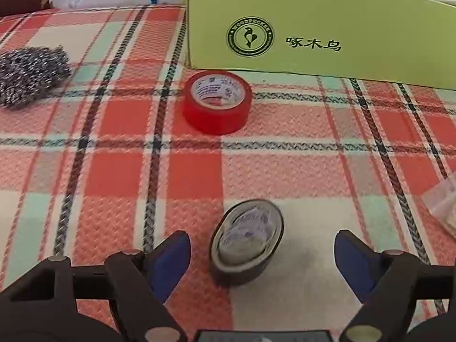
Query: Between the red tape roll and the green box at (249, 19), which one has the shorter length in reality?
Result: red tape roll
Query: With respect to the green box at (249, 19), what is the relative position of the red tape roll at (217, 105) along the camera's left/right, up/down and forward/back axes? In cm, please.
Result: left 2.0, down 6.7, back 1.9
